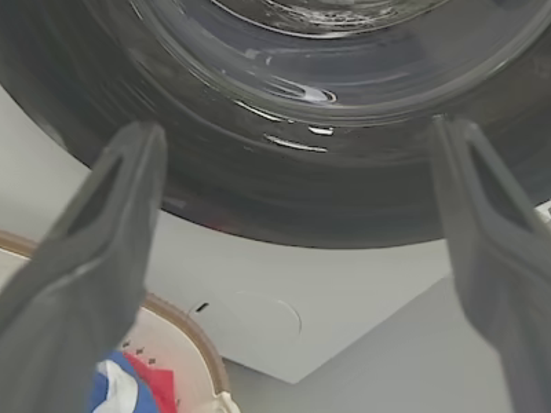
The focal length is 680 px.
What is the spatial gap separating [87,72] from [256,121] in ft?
0.389

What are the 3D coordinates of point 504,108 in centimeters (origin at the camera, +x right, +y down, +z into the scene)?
(15.8, -6.7, 45.5)

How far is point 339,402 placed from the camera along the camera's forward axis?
850 mm

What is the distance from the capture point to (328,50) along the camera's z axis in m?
0.507

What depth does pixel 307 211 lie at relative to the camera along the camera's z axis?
0.501 metres

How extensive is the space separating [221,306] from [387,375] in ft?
1.129

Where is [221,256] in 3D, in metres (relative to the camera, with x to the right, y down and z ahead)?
(-0.049, 0.044, 0.626)

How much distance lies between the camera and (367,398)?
0.881 meters

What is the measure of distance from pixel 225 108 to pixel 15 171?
0.194m

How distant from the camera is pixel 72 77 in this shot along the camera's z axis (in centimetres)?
44.5

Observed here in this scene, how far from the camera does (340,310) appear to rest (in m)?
0.684

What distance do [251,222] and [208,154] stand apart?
2.44 inches

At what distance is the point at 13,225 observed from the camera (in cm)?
59.9

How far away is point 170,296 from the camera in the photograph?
0.671 m

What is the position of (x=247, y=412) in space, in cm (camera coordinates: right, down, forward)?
(-2.9, 21.4, 76.0)

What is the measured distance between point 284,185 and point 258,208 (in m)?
0.026

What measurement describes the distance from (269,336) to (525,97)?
14.97 inches

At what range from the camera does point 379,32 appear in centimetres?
49.7
